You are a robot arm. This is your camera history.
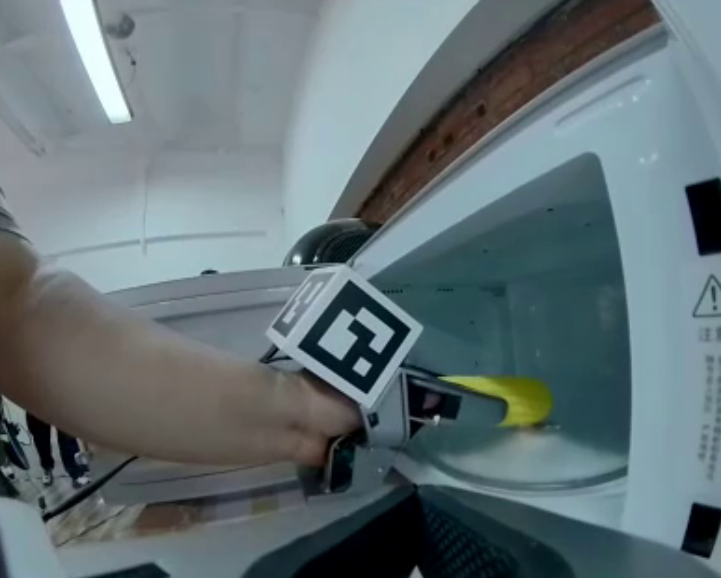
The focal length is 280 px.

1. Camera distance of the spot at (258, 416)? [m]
0.17
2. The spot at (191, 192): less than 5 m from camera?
yep
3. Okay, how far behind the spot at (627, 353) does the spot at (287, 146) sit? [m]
2.25
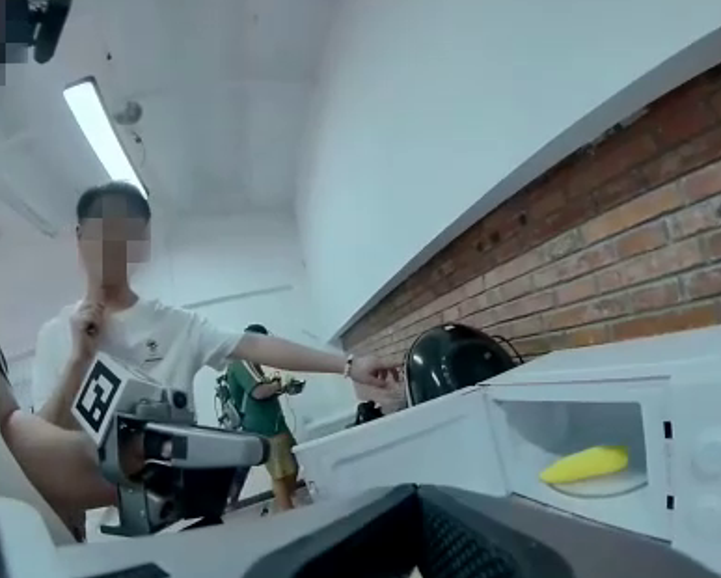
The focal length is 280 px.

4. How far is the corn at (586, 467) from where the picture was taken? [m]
0.31
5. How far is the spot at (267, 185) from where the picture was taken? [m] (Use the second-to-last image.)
2.82
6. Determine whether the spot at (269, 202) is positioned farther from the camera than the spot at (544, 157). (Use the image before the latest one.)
yep
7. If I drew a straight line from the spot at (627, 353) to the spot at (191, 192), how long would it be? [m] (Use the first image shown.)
3.21
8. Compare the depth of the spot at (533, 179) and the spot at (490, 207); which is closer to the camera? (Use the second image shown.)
spot at (533, 179)
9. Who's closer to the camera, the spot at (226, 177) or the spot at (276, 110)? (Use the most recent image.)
spot at (276, 110)
